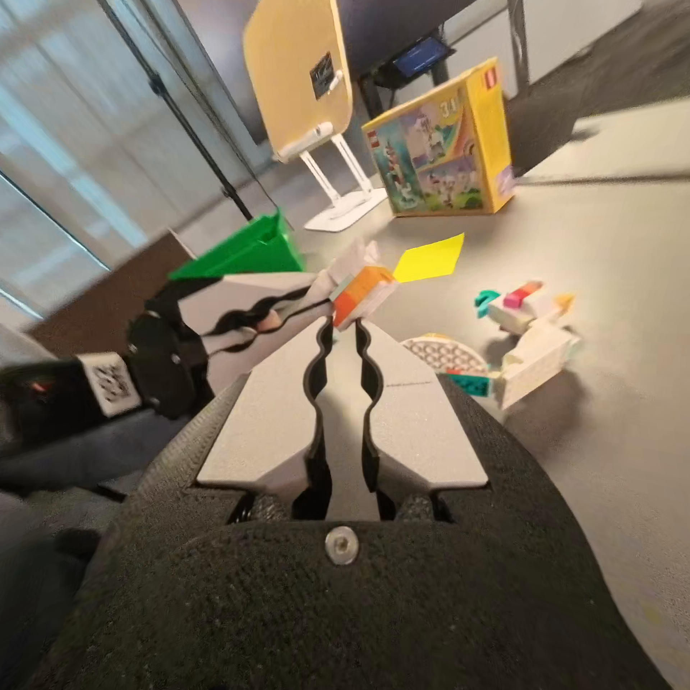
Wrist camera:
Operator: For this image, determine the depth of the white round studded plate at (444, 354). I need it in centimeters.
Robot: ~17.2 centimeters.
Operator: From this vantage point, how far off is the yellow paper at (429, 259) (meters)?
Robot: ~0.356 meters.
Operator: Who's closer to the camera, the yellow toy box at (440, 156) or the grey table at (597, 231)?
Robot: The grey table.
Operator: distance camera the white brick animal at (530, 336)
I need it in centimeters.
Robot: ~17.4 centimeters.
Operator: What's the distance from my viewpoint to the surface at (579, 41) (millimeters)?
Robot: ~3109 millimeters.
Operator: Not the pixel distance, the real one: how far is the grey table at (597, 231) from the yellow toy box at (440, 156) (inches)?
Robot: ~7.8 inches.
